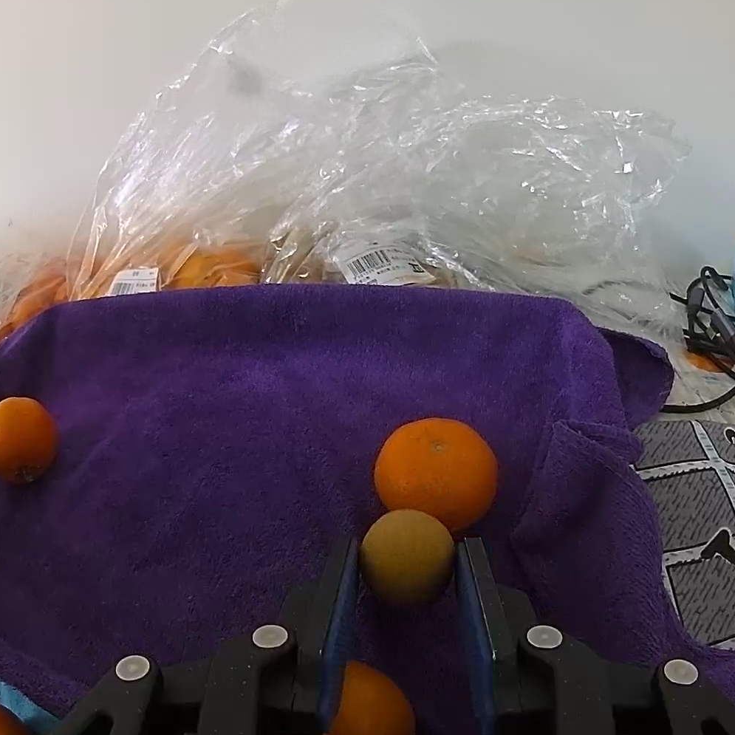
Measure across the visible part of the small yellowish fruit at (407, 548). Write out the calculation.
True size ≈ 2.5 cm
Edges: (407, 509), (407, 604)
Size in the image = 604 − 509 = 95 px
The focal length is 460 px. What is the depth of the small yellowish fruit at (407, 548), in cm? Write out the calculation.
Distance from the camera = focal length × true size ÷ size in the image = 460 × 2.5 ÷ 95 = 12.1 cm
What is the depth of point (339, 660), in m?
0.08
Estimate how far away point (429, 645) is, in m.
0.12
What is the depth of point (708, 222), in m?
0.32
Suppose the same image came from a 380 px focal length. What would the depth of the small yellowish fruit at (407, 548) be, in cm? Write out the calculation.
Distance from the camera = focal length × true size ÷ size in the image = 380 × 2.5 ÷ 95 = 10.0 cm
